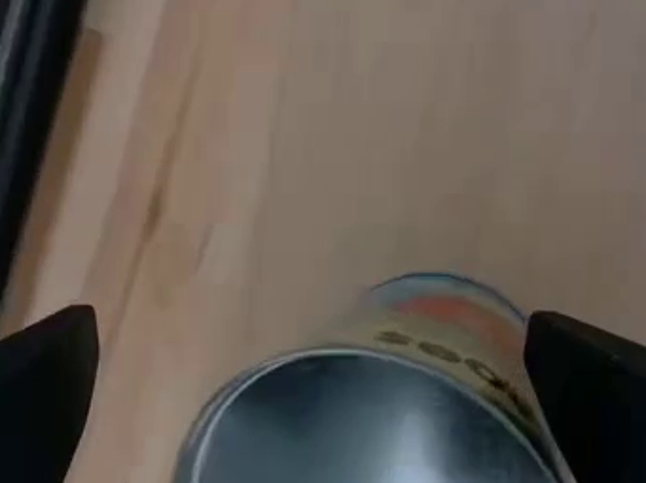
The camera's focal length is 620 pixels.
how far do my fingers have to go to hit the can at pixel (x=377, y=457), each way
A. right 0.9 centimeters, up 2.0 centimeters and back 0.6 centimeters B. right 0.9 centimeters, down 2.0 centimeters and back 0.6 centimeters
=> B.
